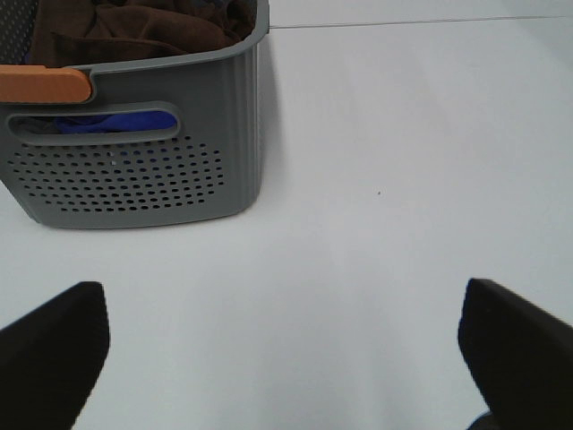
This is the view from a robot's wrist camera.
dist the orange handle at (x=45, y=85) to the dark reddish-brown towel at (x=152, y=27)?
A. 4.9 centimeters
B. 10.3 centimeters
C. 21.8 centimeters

C. 21.8 centimeters

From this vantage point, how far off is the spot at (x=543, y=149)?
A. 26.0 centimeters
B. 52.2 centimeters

B. 52.2 centimeters

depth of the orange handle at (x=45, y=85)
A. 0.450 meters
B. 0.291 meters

B. 0.291 meters

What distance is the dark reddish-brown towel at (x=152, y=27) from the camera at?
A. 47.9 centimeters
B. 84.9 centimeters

A. 47.9 centimeters

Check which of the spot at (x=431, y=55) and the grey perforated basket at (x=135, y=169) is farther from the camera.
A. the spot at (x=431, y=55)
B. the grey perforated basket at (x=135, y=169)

A. the spot at (x=431, y=55)

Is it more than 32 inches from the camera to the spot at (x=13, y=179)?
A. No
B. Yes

A. No

